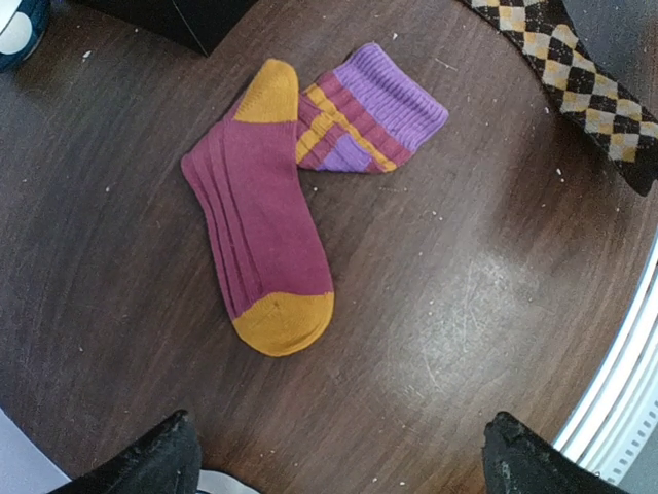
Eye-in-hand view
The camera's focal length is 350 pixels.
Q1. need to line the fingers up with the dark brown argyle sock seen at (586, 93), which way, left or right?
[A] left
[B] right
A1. [B]

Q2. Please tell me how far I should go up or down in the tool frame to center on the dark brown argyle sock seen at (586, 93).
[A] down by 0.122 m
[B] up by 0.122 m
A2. [B]

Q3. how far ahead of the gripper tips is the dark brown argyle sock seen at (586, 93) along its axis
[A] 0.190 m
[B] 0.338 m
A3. [A]

